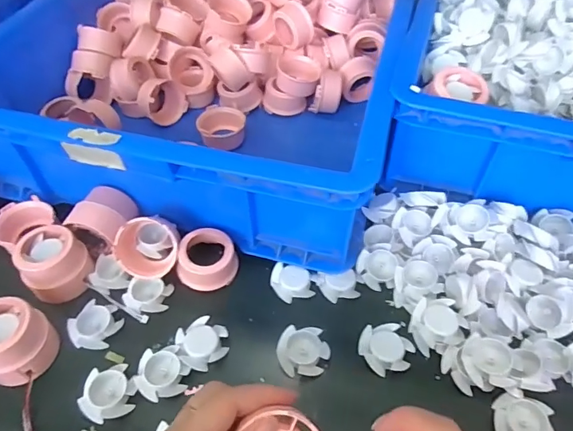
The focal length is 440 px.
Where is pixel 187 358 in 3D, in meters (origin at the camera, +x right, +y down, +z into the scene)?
(-0.077, 0.112, 0.347)

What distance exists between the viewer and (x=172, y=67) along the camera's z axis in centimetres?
53.5

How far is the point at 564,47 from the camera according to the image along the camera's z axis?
41.5cm

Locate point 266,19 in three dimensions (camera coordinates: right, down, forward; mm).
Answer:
(-25, -242, 549)

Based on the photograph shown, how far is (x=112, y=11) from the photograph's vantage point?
0.572 meters

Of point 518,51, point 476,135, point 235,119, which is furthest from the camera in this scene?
point 235,119

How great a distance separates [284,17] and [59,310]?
1.314ft

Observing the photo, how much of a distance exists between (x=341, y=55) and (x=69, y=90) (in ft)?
1.068

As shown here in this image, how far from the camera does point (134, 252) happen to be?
1.306 ft

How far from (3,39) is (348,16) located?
1.266 ft

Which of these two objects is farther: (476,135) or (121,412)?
(476,135)

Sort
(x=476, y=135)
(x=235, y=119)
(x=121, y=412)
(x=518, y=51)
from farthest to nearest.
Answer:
(x=235, y=119), (x=518, y=51), (x=476, y=135), (x=121, y=412)

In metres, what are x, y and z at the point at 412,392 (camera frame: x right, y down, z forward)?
(0.096, 0.136, 0.340)

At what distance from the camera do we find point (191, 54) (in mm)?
545

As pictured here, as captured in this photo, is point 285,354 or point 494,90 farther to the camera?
point 494,90

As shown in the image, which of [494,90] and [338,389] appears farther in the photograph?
[494,90]

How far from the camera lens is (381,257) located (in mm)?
400

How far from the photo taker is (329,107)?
52.8 centimetres

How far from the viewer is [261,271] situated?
40.6 cm

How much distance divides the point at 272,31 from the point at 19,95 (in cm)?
29.6

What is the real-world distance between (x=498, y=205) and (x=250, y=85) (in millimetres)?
307

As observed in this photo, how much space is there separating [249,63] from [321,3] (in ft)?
0.418

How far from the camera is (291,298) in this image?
0.389 m
